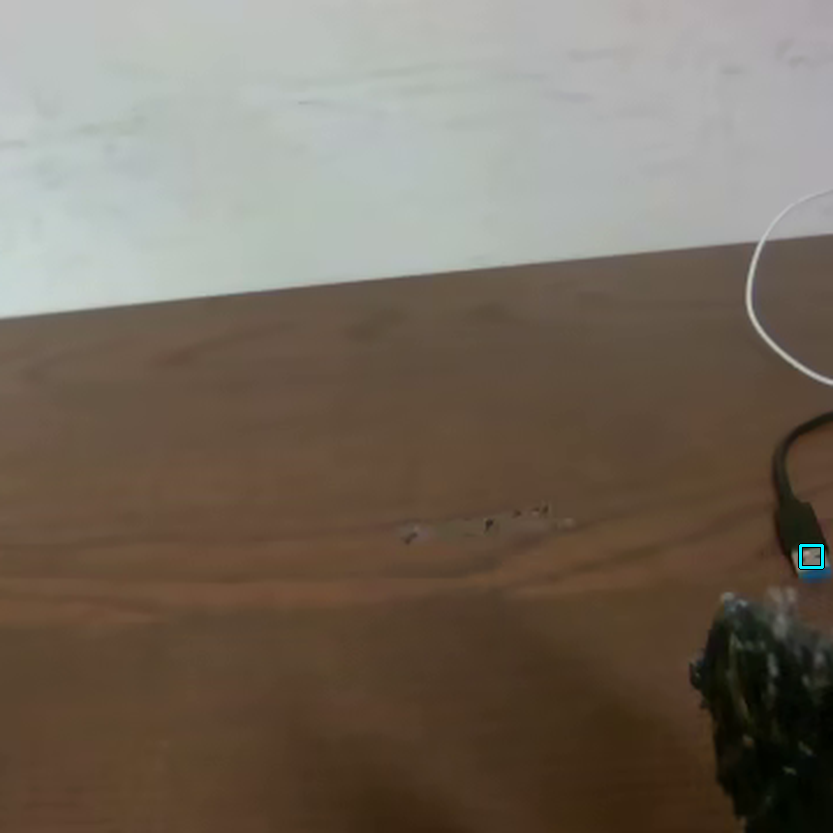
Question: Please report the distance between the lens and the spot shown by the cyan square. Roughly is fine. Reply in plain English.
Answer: Roughly 31 cm from the viewpoint.

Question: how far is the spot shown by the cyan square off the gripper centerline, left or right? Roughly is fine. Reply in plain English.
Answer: Roughly 21 cm to the right for the spot shown by the cyan square.

